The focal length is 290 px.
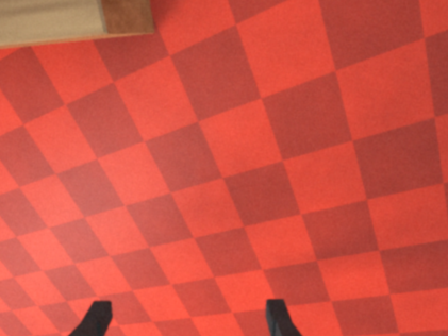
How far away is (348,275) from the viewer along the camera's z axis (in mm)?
153

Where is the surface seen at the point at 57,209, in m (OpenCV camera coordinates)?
(-0.098, 0.025, 0.170)

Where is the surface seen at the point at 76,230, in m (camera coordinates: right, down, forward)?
(-0.090, 0.038, 0.174)

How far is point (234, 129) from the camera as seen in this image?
0.131 m

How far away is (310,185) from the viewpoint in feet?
0.444

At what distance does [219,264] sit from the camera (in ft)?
0.544

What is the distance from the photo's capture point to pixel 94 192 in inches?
6.28

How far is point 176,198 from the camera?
152 millimetres

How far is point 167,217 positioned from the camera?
158mm

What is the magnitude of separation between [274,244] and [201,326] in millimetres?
87

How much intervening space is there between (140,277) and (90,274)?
3.6 cm

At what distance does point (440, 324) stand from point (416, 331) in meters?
0.012

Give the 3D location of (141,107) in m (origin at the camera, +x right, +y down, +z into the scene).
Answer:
(-0.038, -0.028, 0.134)

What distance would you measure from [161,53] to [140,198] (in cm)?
7.4

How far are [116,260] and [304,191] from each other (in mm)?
122

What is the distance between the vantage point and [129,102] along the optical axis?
0.134 m

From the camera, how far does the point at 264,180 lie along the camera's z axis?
0.454 feet
